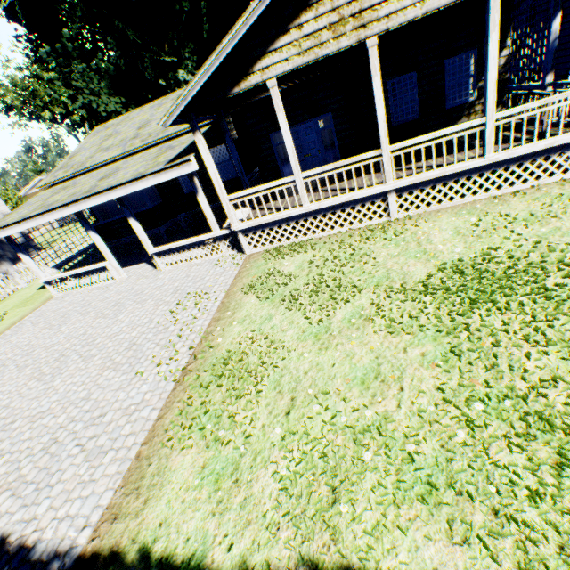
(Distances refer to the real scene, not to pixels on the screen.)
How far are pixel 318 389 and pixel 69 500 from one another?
3.93m

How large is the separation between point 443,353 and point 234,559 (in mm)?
3642

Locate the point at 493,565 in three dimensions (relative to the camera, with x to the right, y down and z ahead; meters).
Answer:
(1.74, 2.33, 2.38)

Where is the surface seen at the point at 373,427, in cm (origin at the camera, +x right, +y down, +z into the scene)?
(113, 182, 364)

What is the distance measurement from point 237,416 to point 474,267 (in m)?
5.20

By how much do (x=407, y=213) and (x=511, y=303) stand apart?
4716 millimetres

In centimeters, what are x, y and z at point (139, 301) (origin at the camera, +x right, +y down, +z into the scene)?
(-491, 56, 962)

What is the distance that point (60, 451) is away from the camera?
4.98 metres

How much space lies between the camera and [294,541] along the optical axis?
292cm

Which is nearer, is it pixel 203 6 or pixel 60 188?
pixel 60 188

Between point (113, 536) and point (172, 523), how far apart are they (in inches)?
31.3

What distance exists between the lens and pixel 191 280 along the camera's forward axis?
382 inches

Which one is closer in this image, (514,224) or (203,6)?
(514,224)

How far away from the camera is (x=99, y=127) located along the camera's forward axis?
1798 cm

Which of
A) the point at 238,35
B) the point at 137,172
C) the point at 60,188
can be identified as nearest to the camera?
the point at 238,35

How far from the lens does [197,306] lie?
7.92m

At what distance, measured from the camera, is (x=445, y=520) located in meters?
2.70

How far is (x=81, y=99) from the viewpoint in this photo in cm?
2948

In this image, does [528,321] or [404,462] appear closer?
[404,462]

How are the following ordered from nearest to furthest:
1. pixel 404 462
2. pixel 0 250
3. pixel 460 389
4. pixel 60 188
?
1. pixel 404 462
2. pixel 460 389
3. pixel 60 188
4. pixel 0 250

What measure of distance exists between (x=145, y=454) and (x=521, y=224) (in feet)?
28.5

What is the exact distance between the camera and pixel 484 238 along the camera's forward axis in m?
6.43

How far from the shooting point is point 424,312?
16.6 ft
